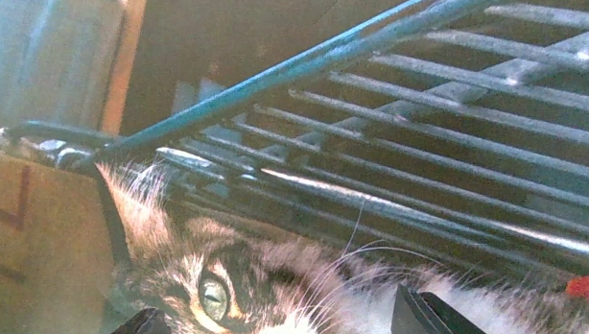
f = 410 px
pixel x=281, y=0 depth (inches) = 4.3
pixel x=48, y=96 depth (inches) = 5.4
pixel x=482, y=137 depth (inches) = 3.7
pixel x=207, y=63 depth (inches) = 4.6
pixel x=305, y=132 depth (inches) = 4.2
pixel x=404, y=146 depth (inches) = 3.9
